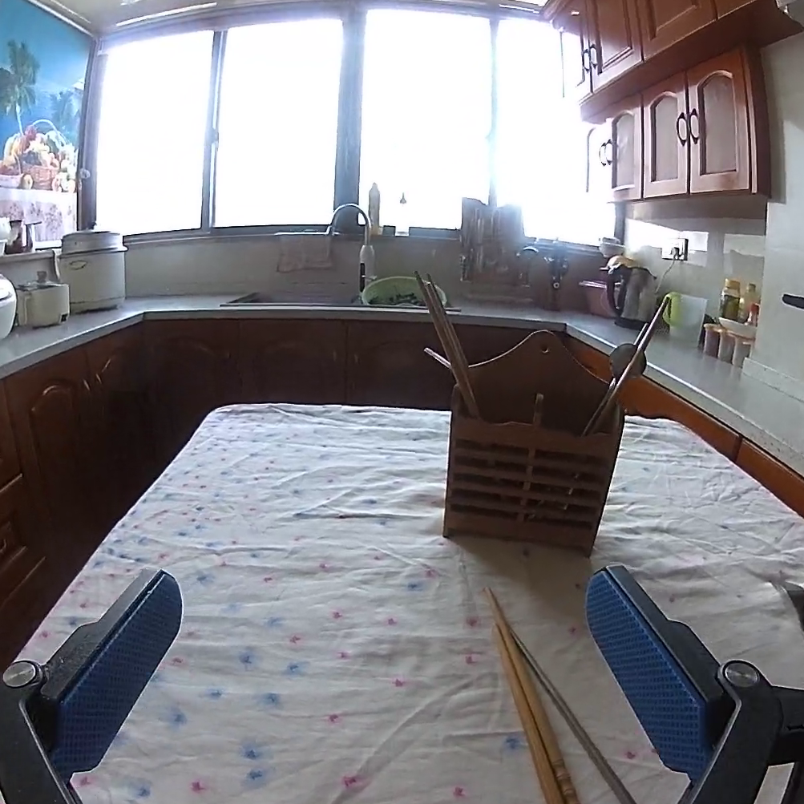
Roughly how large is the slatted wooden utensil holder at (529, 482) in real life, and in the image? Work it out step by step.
Real span ≈ 19.2 cm
Edges: (521, 540), (547, 332)
Span in pixels = √((547 − 521)² + (540 − 332)²) = 210 px
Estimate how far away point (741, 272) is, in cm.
123.4
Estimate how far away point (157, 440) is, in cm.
169.3
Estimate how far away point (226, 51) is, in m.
1.839
